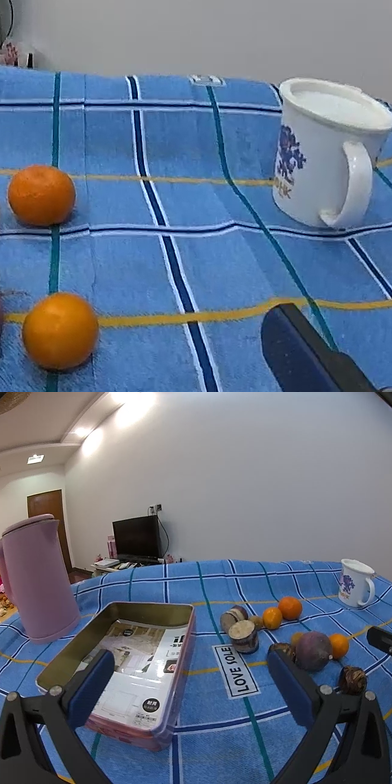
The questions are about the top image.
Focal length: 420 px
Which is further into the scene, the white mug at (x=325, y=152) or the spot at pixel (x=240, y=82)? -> spot at pixel (x=240, y=82)
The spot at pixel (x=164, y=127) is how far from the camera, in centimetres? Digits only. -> 38.4
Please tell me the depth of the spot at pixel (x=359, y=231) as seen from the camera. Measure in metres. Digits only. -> 0.334
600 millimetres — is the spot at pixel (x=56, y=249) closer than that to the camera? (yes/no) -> yes
